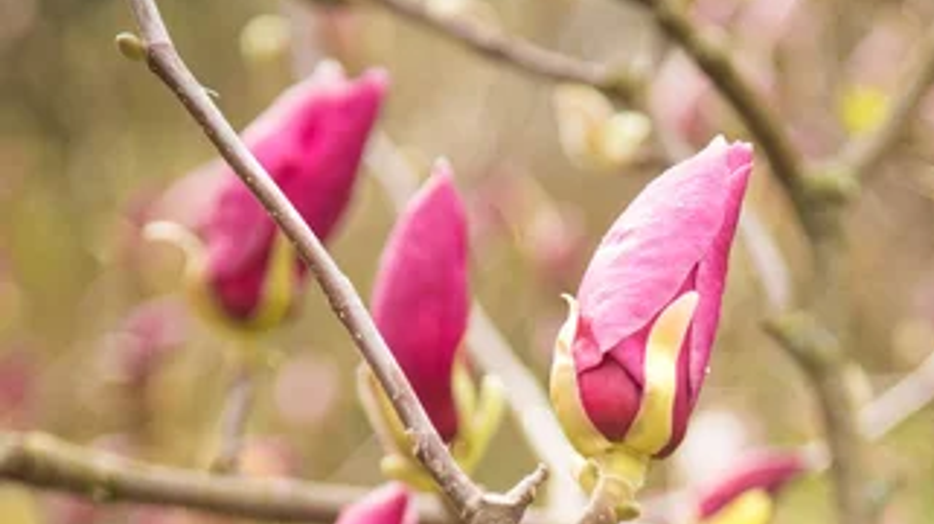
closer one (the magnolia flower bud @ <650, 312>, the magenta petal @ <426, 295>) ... The magnolia flower bud
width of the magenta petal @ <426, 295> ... 1.9 cm
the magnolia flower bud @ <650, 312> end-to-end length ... 5.6 cm
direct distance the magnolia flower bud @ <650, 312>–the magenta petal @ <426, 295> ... 10.0 cm
